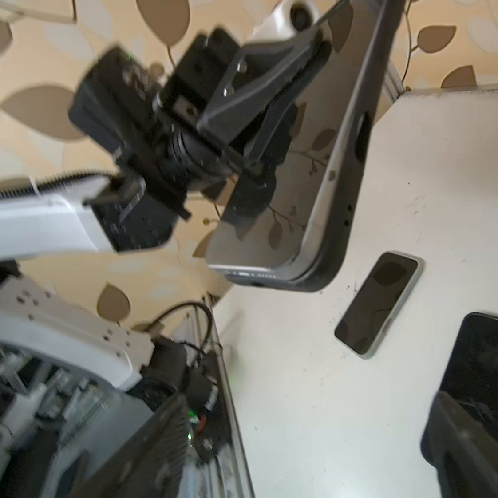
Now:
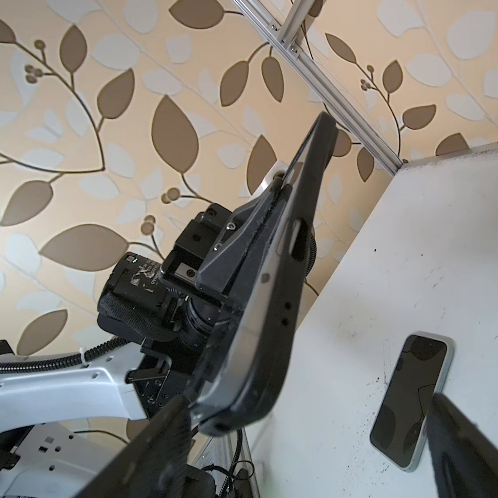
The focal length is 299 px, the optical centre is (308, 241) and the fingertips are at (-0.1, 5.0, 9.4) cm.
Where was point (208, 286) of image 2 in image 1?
[213, 134]
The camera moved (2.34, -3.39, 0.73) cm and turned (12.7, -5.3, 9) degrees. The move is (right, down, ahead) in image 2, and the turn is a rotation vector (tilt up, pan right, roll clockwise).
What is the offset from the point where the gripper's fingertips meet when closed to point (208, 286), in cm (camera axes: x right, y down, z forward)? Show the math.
Match in image 1: (213, 134)
Lens distortion: small, but non-square pixels can throw off triangulation
Depth ~ 20.0 cm
Right of the camera ~ -6.7 cm
Down from the camera ~ 2.8 cm
From the fingertips = (right, down, depth) - fingertips = (-6.7, 2.8, 20.0) - (-0.1, 5.0, 9.4) = (-6.6, -2.2, 10.6) cm
Between the fingers? no
